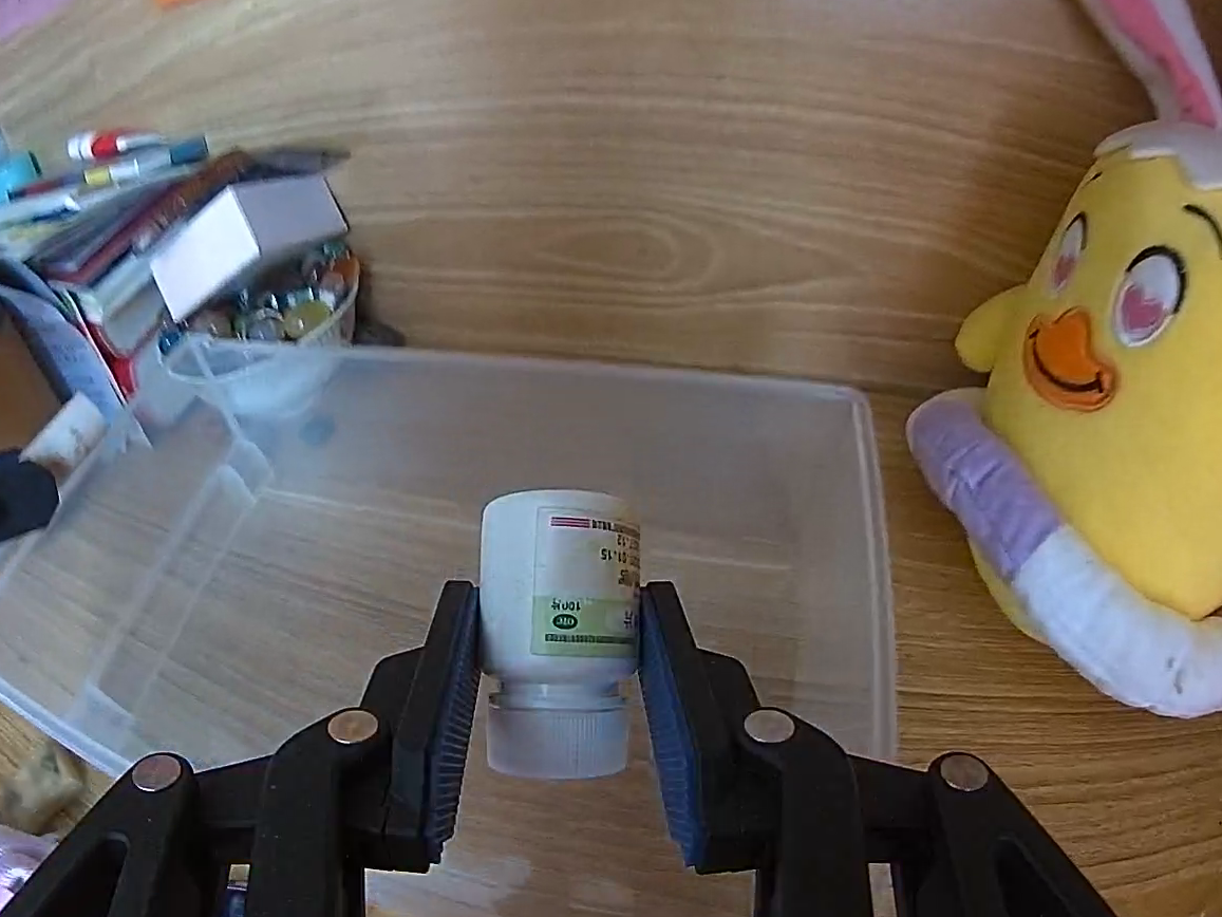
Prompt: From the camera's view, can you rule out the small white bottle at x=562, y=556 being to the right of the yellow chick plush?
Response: yes

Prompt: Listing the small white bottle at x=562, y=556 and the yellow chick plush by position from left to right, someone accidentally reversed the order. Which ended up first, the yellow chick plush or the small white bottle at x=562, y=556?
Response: the yellow chick plush

